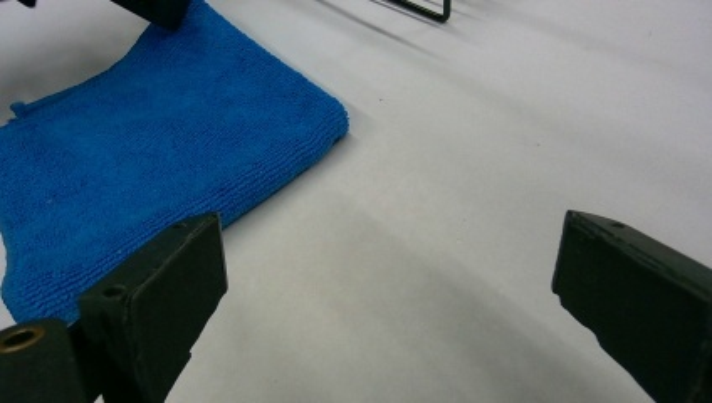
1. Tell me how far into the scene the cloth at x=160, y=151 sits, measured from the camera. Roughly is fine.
About 0.19 m.
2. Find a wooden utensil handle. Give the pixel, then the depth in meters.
I'd need a view that shows the wooden utensil handle, and this one doesn't.
